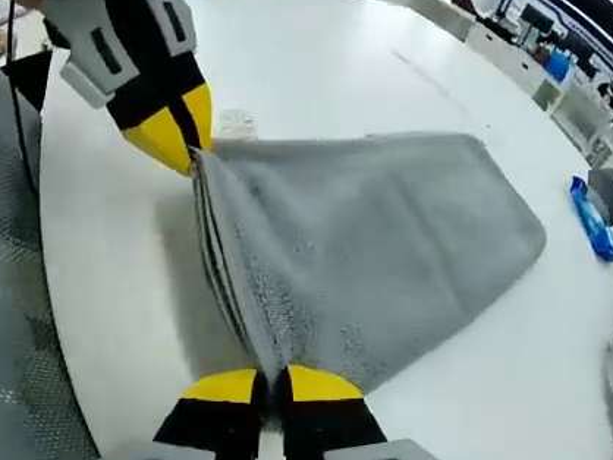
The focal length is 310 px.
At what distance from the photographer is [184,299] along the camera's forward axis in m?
0.167

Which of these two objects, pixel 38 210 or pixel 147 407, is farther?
pixel 38 210

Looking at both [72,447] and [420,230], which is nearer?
[72,447]

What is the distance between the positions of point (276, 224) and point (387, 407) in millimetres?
134

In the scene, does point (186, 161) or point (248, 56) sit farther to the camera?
point (248, 56)

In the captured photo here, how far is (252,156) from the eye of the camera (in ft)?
0.735

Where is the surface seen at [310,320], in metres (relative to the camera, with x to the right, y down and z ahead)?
(0.003, 0.049, 0.164)

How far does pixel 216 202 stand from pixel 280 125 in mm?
146

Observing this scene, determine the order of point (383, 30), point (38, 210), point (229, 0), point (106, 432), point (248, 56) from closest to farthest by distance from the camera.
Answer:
point (106, 432), point (38, 210), point (248, 56), point (229, 0), point (383, 30)

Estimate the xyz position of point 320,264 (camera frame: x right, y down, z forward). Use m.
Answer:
(0.009, 0.021, 0.186)

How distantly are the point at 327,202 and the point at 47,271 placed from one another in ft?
0.651

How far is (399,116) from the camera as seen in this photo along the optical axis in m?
0.349

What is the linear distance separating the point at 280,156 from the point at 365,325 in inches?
5.45

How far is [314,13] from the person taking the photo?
1.788ft

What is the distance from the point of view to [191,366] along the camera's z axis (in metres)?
0.147

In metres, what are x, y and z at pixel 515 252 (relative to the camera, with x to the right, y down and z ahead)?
(0.205, 0.021, 0.252)

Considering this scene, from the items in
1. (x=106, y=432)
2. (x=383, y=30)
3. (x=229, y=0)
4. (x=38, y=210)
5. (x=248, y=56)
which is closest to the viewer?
(x=106, y=432)

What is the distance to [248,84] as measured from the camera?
30.6cm

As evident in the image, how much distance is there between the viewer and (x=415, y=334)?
0.179 metres

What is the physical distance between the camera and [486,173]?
0.305 m

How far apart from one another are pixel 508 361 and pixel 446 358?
74 mm

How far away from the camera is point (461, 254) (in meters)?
0.224

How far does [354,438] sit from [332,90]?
353 millimetres
